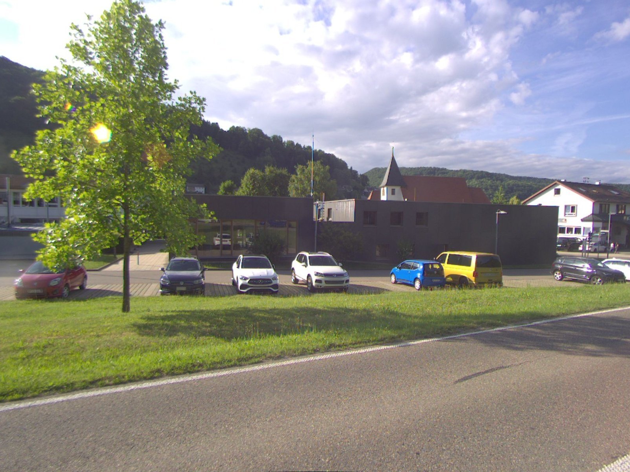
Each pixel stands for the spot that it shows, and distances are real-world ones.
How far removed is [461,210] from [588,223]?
3269cm

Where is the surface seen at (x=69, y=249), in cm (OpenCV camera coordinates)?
(-493, 27, 783)

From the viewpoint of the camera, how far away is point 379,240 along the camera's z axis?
33.4 m

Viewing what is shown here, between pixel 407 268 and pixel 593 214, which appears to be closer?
pixel 407 268

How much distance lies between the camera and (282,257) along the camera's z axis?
3096 centimetres

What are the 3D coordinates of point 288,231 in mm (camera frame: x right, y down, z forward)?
(-2137, -333, 31351)

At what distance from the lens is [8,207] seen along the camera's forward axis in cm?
4223

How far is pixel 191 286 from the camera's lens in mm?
16274

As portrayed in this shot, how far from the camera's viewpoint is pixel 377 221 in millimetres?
33160

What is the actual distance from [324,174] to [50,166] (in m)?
64.8

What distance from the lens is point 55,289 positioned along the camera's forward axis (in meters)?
14.8

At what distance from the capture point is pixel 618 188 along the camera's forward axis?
219 ft

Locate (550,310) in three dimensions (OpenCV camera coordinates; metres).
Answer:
(4.88, 1.50, 7.99)

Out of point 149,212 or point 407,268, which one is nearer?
point 149,212

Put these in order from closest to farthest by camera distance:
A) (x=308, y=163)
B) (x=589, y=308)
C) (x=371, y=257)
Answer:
(x=589, y=308)
(x=371, y=257)
(x=308, y=163)

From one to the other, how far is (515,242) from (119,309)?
37.1 metres

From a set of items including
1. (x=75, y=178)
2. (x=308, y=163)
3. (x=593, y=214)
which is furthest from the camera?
(x=308, y=163)

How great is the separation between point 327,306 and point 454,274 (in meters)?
13.6

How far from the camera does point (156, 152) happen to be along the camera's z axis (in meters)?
9.31

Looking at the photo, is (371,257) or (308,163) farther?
(308,163)

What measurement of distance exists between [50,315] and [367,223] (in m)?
26.1

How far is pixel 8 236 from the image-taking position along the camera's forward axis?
28.2 m

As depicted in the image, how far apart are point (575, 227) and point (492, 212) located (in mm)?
34005
